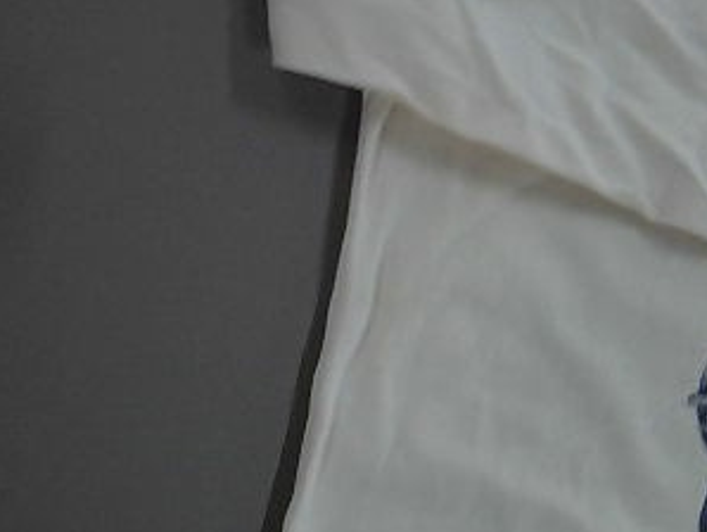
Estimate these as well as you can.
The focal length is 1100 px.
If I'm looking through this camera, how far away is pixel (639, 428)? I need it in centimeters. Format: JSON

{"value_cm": 34.0}

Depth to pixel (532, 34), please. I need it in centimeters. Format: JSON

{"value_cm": 31.8}

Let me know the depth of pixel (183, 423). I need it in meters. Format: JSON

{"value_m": 0.284}

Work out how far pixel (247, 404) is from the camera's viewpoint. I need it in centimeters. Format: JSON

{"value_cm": 29.1}

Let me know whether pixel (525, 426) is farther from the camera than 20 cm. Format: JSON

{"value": true}

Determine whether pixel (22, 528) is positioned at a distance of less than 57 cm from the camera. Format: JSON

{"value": true}

